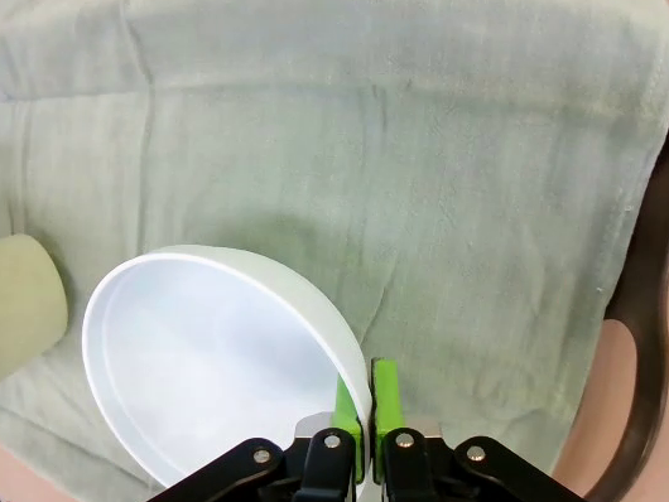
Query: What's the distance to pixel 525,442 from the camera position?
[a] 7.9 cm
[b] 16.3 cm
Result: [b] 16.3 cm
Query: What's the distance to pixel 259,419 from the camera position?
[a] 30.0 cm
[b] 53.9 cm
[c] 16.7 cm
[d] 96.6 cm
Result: [c] 16.7 cm
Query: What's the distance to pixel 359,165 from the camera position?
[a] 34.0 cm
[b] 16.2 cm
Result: [b] 16.2 cm
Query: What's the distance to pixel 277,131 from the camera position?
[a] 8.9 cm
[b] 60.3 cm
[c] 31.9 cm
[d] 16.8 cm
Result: [d] 16.8 cm
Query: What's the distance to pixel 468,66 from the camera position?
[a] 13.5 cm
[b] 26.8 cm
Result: [a] 13.5 cm
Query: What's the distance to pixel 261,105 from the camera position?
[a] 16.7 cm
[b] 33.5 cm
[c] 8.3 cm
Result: [a] 16.7 cm
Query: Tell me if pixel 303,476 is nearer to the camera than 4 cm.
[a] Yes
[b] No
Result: [b] No
